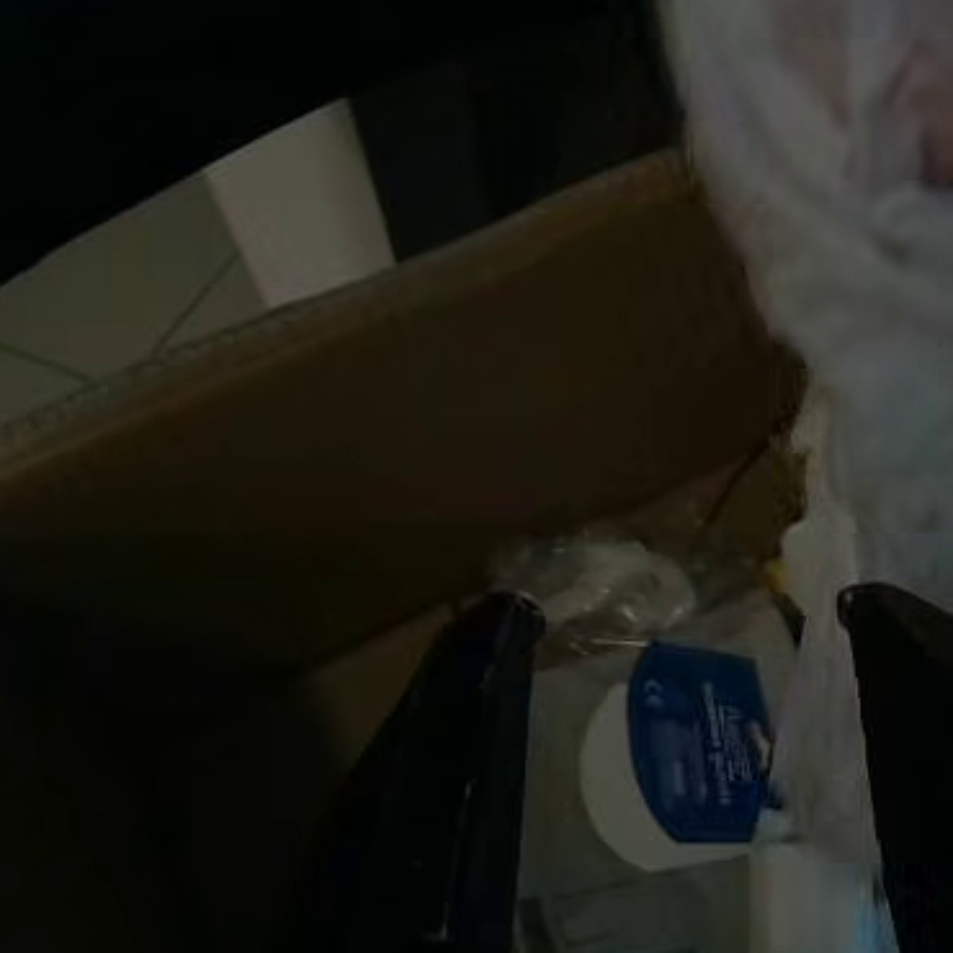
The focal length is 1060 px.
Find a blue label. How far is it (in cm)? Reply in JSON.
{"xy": [696, 709], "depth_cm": 36.3}
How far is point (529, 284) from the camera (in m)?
0.315
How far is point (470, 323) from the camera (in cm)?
31.2
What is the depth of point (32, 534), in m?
0.279
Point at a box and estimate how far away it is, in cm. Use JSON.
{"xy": [565, 349], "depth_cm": 34.3}
